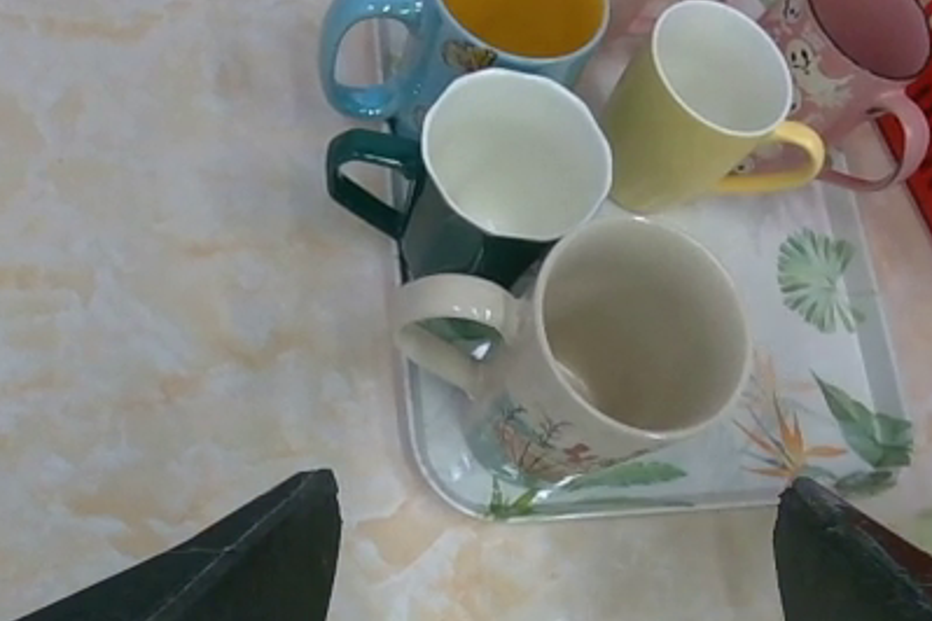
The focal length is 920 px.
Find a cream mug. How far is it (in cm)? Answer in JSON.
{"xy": [617, 360], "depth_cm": 44.1}
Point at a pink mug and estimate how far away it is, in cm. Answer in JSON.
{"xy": [851, 31], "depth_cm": 48.1}
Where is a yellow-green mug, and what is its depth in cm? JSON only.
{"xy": [701, 101], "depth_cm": 47.3}
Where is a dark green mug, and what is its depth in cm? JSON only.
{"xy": [510, 171], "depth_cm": 40.0}
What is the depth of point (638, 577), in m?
0.471
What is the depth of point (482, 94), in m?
0.391
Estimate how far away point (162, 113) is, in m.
0.461
